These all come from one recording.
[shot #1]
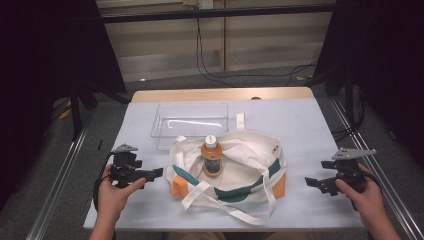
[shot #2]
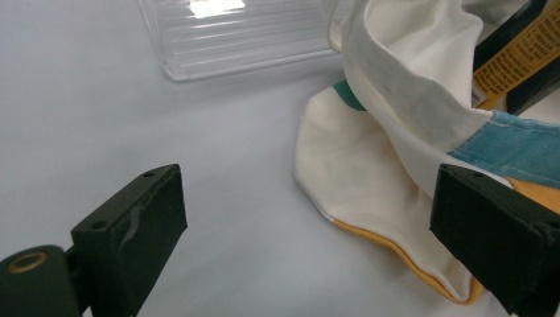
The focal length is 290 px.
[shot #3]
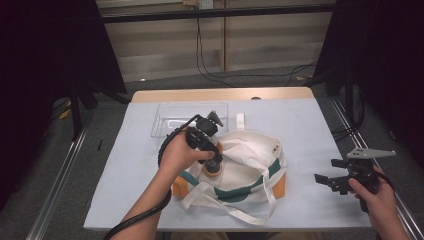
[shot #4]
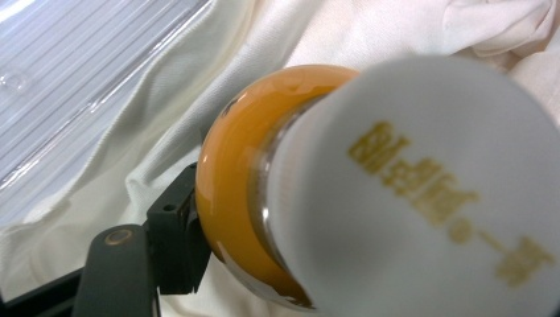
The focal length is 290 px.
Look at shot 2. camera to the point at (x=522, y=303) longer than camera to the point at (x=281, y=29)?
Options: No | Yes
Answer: No
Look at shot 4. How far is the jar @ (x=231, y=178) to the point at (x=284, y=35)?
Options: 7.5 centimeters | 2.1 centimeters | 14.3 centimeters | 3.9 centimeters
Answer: 7.5 centimeters
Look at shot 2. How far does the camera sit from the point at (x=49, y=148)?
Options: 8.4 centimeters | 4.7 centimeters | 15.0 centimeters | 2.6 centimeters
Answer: 15.0 centimeters
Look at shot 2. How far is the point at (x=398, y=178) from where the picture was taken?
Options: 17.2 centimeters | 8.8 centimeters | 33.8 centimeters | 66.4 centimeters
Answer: 17.2 centimeters
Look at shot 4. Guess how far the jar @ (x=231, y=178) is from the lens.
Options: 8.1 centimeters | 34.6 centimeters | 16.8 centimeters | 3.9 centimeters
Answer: 8.1 centimeters
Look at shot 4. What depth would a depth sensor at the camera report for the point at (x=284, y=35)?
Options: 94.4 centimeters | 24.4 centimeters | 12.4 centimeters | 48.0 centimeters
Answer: 12.4 centimeters
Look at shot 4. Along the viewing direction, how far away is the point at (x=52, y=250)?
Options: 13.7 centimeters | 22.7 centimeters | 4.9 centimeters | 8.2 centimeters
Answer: 13.7 centimeters
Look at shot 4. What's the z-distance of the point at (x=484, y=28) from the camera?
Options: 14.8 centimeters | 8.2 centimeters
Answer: 14.8 centimeters
